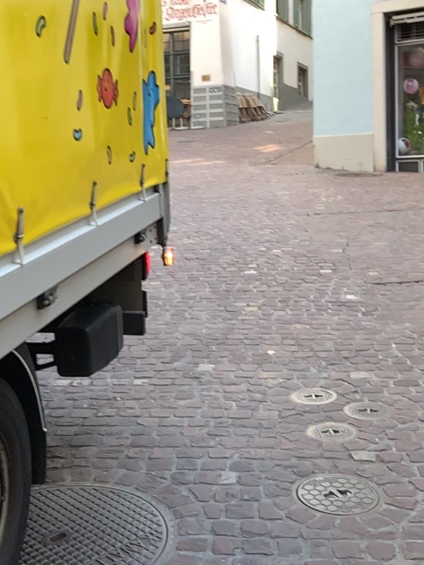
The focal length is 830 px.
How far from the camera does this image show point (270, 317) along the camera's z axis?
16.3ft

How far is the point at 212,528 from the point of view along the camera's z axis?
268cm

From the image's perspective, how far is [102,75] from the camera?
2753 millimetres

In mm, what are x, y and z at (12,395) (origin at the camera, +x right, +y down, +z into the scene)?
(-563, 319, 2373)

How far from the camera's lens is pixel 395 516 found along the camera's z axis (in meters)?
2.72

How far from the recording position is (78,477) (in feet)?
10.0

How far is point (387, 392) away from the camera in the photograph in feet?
12.5

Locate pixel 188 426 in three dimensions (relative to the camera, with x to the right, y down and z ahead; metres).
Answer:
(-0.10, 0.59, 3.47)

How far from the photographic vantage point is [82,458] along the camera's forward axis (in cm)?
321

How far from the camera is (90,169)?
8.91ft

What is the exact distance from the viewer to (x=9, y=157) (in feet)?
6.71
